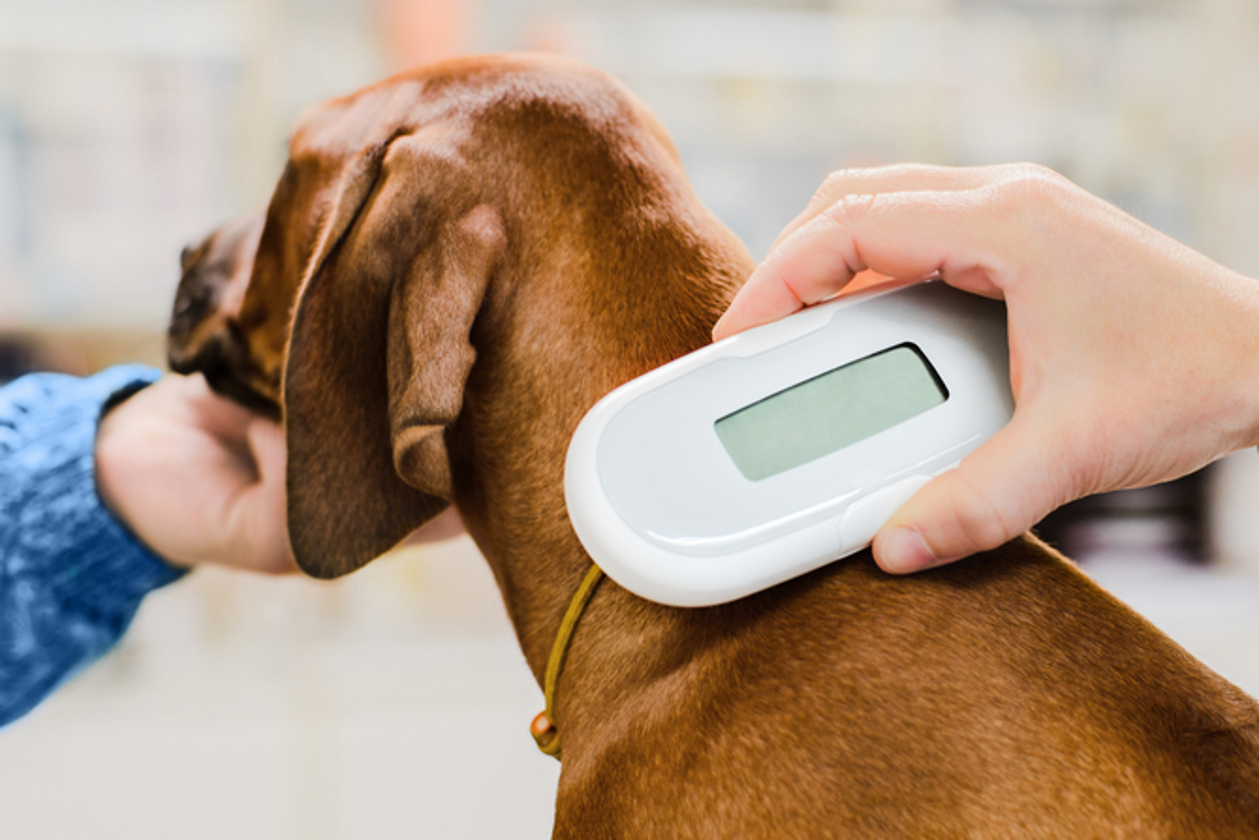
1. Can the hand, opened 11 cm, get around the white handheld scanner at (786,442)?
yes
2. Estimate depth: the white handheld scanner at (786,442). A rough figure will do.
42 cm
